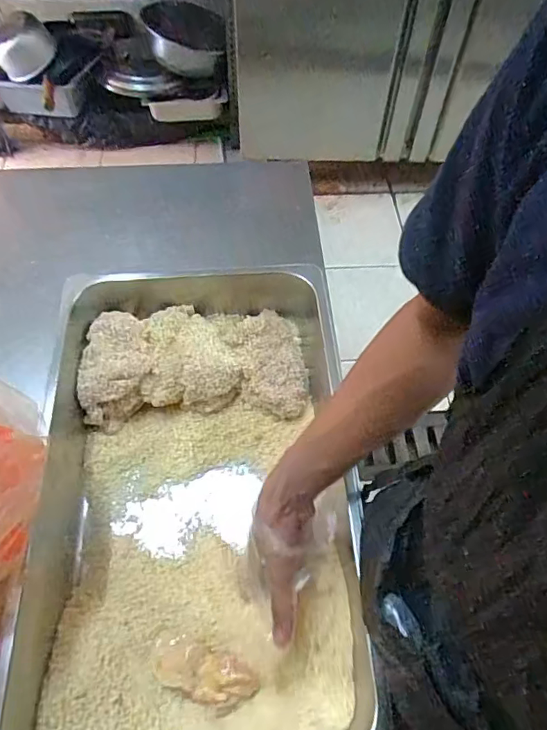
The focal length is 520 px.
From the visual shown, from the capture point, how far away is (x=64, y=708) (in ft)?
1.531

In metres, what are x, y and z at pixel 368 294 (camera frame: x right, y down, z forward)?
(0.339, -0.255, 1.853)

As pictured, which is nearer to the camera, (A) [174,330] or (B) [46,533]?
(B) [46,533]

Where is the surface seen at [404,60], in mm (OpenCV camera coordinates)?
(430, -1002, 1699)

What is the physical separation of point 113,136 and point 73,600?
2.016 metres

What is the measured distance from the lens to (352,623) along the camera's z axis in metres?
0.491

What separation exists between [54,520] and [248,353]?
0.954ft

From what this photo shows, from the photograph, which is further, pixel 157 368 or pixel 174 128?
pixel 174 128

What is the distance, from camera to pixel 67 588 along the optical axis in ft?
1.761

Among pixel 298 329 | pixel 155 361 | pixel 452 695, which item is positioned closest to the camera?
pixel 452 695

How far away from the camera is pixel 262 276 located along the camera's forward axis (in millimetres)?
675

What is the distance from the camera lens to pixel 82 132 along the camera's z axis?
2.033 m

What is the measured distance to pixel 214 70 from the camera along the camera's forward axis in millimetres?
2250

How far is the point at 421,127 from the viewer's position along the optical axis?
2.036 meters

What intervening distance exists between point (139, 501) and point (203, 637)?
6.61 inches

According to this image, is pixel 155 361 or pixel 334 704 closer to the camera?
pixel 334 704

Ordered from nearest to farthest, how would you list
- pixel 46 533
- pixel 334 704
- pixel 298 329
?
pixel 334 704, pixel 46 533, pixel 298 329

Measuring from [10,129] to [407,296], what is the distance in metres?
1.676

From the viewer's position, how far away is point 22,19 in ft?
5.574

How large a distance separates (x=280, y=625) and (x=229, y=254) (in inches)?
28.32

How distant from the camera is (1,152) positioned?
213.7 cm

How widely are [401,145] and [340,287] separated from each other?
0.625 metres

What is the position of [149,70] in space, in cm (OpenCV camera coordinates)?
(-45.0, -106.6, 186.8)
